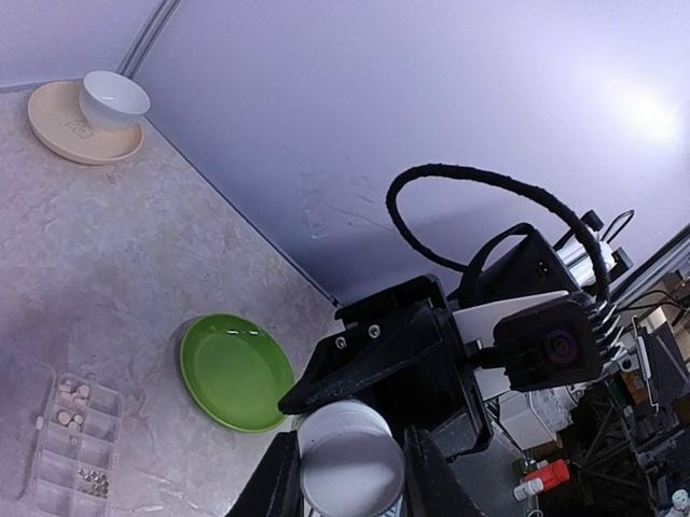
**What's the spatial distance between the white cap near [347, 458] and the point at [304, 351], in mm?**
460 millimetres.

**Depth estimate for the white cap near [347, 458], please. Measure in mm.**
85 millimetres.

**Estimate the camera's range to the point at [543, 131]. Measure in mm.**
545 millimetres.

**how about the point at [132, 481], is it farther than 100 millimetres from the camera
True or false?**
True.

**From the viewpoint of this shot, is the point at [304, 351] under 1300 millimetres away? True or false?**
True.

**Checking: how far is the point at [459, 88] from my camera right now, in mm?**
553 millimetres.

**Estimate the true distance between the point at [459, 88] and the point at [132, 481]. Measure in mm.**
666 millimetres.

